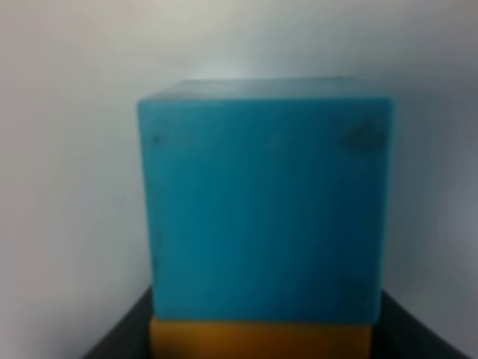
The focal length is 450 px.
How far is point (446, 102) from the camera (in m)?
0.117
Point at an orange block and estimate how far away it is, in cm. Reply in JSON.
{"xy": [261, 340], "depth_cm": 9.0}
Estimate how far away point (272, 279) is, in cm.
8.6
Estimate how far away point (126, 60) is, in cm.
11.6
